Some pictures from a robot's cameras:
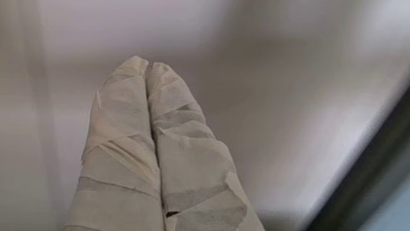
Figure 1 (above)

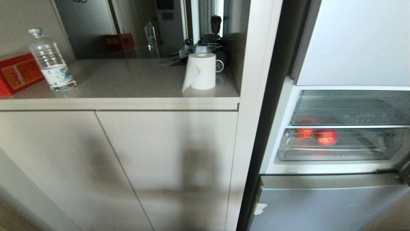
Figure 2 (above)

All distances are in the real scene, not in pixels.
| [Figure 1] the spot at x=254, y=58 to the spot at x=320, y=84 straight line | 121 millimetres. |
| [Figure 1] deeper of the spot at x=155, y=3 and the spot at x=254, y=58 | The spot at x=254, y=58. |
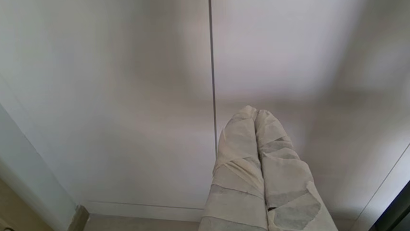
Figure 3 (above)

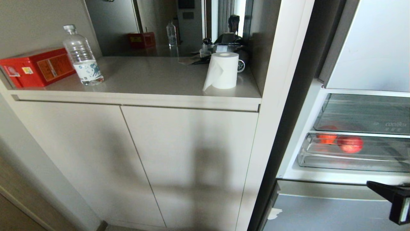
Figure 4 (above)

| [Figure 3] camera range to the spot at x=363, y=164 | 749 millimetres. |
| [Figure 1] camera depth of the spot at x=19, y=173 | 764 millimetres. |
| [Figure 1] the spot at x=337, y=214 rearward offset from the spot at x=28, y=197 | 203 millimetres. |
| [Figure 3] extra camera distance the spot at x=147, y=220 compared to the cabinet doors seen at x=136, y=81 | 521 millimetres. |
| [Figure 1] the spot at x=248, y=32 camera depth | 601 millimetres. |
